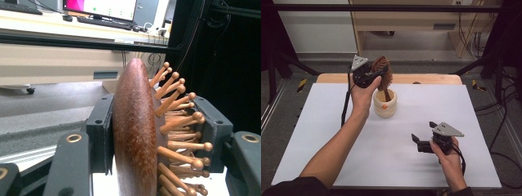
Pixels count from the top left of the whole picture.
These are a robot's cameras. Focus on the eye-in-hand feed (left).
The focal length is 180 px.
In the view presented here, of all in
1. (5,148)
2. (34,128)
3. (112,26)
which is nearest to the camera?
(5,148)

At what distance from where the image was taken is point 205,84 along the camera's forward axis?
1398 millimetres

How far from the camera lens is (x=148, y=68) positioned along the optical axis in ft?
5.403

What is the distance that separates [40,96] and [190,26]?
4.695ft

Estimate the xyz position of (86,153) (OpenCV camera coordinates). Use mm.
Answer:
(-16, 20, 65)

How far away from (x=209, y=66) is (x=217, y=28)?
0.277 meters

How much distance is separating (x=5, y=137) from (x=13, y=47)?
587mm

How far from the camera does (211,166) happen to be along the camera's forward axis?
3.32 inches

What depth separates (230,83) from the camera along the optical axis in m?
1.230

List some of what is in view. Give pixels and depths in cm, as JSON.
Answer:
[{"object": "hairbrush", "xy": [135, 135], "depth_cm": 7.2}]

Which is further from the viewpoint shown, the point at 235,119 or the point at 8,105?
the point at 8,105

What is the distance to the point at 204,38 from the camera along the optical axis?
1.271 meters

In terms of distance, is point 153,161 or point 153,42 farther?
point 153,42

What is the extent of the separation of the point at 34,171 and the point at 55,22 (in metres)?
1.224

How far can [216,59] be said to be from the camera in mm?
1308

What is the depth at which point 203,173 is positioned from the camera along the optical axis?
0.083 metres

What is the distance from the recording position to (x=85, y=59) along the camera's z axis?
4.311ft

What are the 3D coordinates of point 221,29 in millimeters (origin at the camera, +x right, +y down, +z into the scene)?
(645, -484, 1238)
